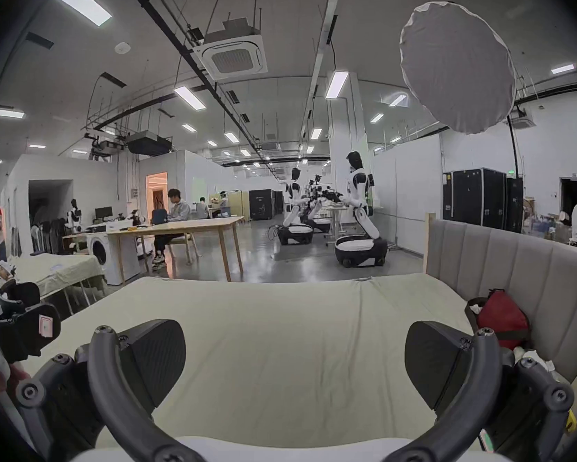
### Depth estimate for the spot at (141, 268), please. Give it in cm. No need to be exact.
Maybe 271 centimeters.

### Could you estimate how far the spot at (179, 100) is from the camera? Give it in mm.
Maybe 5386 millimeters.

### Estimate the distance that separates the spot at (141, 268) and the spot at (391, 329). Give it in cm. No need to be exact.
That's roughly 358 centimeters.

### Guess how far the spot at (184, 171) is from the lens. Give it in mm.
Roughly 6195 millimeters from the viewpoint.

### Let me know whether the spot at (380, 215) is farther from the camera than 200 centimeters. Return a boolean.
True

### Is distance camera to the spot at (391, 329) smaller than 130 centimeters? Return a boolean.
True

